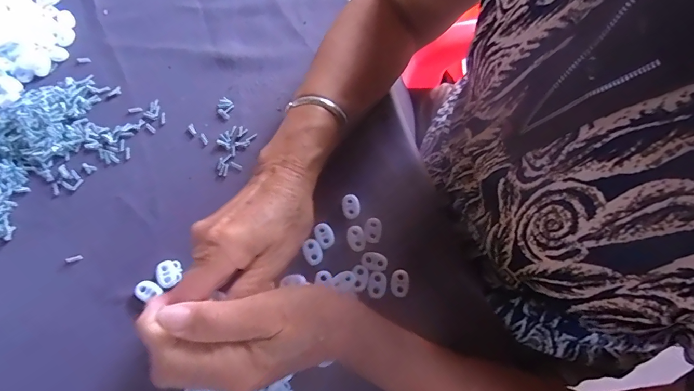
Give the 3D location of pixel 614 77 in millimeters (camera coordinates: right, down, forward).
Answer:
(124, -55, 183)

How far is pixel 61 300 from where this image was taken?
0.323 metres

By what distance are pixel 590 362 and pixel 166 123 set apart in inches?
18.33

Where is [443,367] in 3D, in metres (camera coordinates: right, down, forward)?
(0.064, 0.115, 0.263)

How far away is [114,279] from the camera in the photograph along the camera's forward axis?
1.080ft

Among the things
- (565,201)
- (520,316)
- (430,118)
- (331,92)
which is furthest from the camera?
(430,118)

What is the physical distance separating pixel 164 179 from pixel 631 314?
1.194ft

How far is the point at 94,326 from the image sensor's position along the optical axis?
0.317 metres

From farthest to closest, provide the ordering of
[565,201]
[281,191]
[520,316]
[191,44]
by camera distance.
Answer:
[191,44] > [520,316] > [281,191] > [565,201]

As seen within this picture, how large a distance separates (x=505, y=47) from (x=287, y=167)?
16.7cm

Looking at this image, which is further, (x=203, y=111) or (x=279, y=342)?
(x=203, y=111)

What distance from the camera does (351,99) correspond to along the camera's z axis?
339mm

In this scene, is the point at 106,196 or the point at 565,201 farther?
the point at 106,196

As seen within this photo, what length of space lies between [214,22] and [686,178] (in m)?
0.436

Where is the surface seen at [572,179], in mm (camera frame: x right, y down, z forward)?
(116, -8, 203)

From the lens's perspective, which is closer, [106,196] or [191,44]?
[106,196]

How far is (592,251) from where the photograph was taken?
0.666 ft

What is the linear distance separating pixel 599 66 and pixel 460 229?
209 millimetres

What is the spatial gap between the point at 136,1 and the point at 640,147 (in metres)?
0.499

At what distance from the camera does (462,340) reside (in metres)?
0.423

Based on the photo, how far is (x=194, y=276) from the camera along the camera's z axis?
242mm

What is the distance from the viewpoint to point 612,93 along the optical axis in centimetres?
18.4

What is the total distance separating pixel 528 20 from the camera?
0.749 ft
